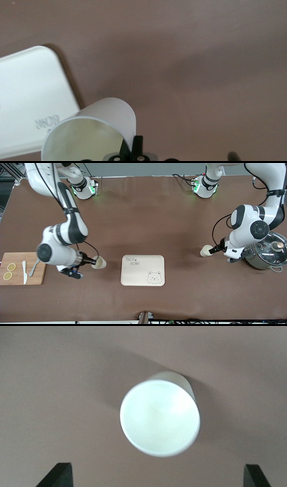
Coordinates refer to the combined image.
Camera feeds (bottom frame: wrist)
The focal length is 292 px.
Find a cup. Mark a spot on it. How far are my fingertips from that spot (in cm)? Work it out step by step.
Where the fingertips would meet: pixel (158, 479), depth ~ 16.4 cm
Cup: pixel (159, 417), depth ~ 29.7 cm
Ahead = object depth - fingertip depth = 29.7 - 16.4 = 13.3 cm
Right of the fingertips ~ -0.7 cm
Down from the fingertips ~ -1.3 cm
Total distance = sqrt(ahead**2 + right**2 + down**2) = sqrt(13.3**2 + (-0.7)**2 + (-1.3)**2) = 13.4 cm
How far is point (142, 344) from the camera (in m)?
0.347
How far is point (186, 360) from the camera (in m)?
0.348
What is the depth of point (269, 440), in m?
0.367
